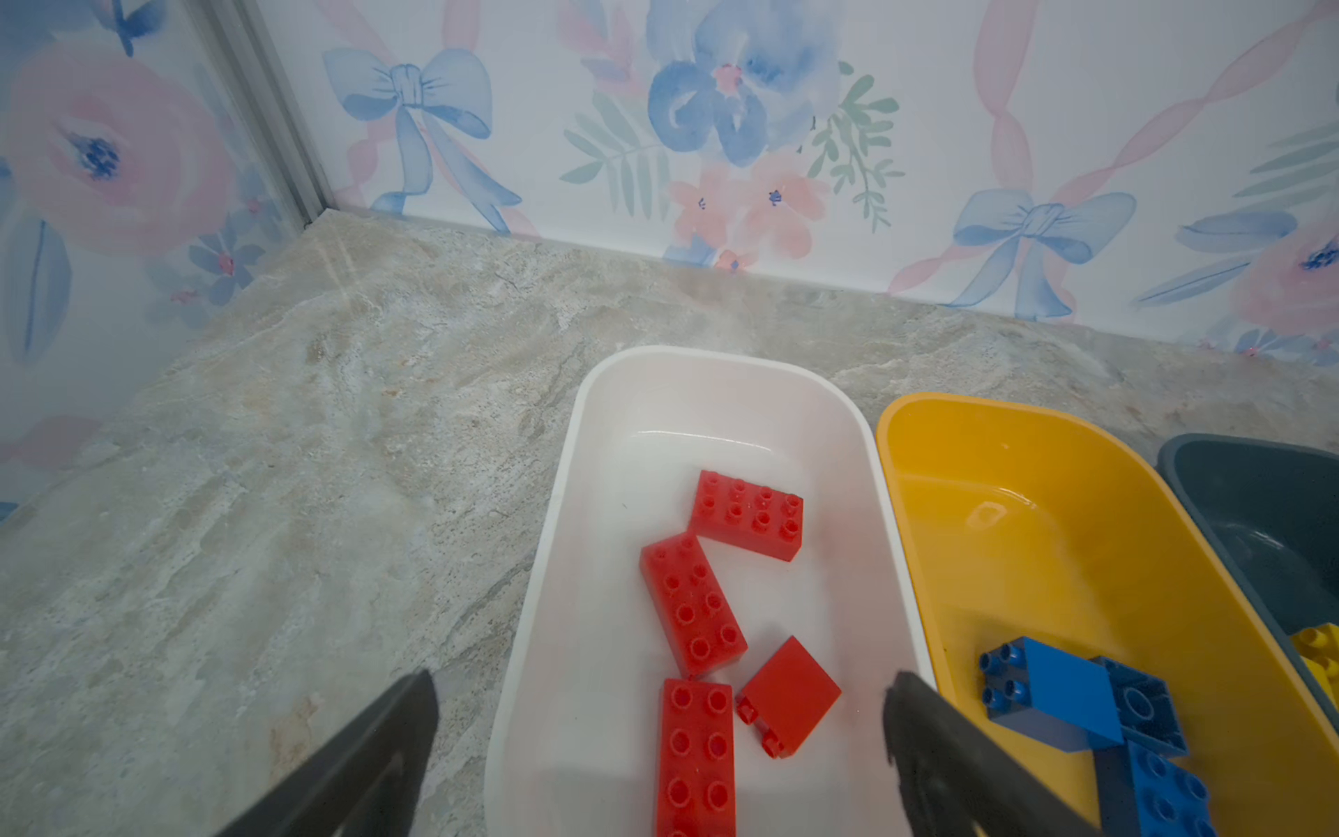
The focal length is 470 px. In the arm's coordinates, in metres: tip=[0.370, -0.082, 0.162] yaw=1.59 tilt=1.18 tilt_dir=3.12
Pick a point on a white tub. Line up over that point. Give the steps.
White tub: pixel (724, 434)
Going straight down, the gripper lands at: (620, 788)
Offset right in the image ≈ 0.062 m
Offset up in the image ≈ 0.182 m
Image right, in the arm's axes = (cos(yaw), sin(yaw)) = (cos(1.59), sin(1.59)) = (-0.019, 1.000)
Image up, in the arm's axes = (-sin(yaw), cos(yaw)) = (-1.000, -0.019)
Move = offset right × image right + offset up × image up = 0.062 × (-0.019, 1.000) + 0.182 × (-1.000, -0.019) = (-0.183, 0.059) m
New position = tip + move = (0.370, -0.082) + (-0.183, 0.059) = (0.187, -0.023) m
Length of the move = √((-0.183)² + 0.059²) = 0.192 m
Lined up before moving (within 0.02 m)? 0.192 ≥ 0.02, so no
